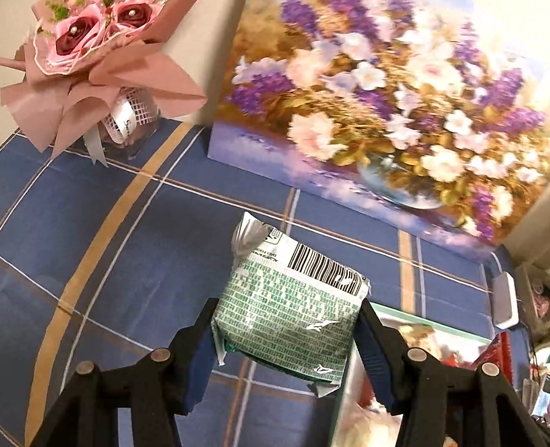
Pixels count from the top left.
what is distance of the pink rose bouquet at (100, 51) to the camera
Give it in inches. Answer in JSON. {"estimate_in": 7.6}
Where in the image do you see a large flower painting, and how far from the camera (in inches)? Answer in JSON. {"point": [380, 111], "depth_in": 12.8}
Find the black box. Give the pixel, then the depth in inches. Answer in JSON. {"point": null, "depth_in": null}
